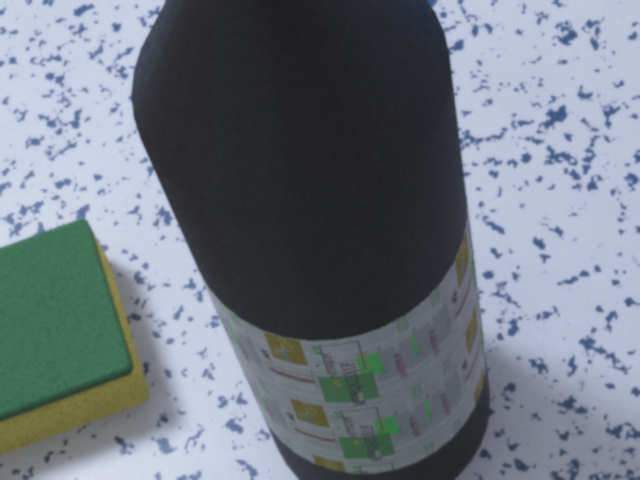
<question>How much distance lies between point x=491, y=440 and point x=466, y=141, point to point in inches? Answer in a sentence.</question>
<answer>It comes to 5.4 inches.</answer>
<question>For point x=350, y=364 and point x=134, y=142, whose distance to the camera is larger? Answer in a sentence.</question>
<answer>Point x=134, y=142 is further away.</answer>
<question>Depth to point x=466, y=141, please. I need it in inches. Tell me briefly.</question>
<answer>Around 27.6 inches.</answer>
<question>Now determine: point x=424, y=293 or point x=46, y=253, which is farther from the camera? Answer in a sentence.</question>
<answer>Point x=46, y=253 is farther.</answer>
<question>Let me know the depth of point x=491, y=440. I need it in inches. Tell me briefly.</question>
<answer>Looks like 25.0 inches.</answer>
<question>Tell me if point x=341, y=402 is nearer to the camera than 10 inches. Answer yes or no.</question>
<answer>no</answer>
